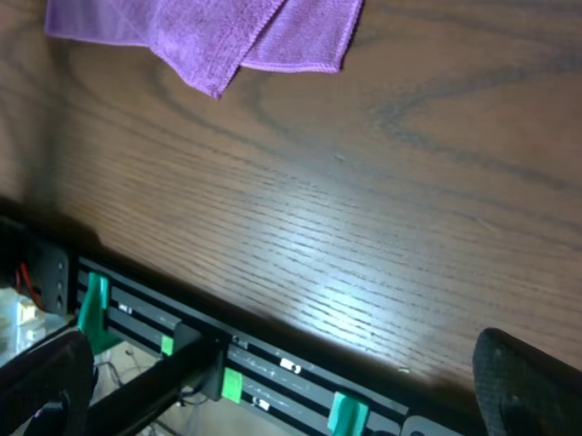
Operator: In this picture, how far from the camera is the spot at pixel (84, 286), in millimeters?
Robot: approx. 356 millimeters
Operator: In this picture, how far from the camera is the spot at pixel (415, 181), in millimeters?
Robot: approx. 234 millimeters
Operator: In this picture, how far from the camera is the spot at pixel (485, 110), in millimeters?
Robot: approx. 213 millimeters
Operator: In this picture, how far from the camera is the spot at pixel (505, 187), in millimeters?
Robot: approx. 214 millimeters
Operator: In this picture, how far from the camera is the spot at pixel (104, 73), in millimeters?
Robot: approx. 330 millimeters
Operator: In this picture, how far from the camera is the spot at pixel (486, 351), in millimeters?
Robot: approx. 91 millimeters
